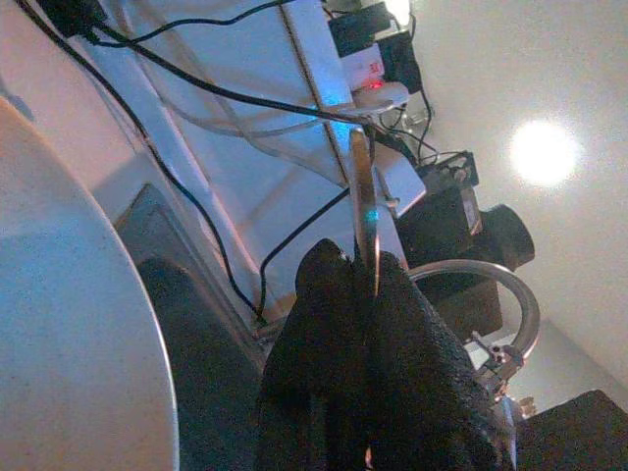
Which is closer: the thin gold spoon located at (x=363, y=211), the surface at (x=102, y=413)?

That's the thin gold spoon located at (x=363, y=211).

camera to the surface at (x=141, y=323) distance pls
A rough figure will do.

I'd estimate 14 cm.

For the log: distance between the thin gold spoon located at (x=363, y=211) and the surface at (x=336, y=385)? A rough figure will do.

roughly 3 cm

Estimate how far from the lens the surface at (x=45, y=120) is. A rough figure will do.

Depth: 25 cm.

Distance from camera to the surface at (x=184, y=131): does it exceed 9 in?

Yes.

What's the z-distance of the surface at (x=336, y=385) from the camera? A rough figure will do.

Maybe 6 cm.

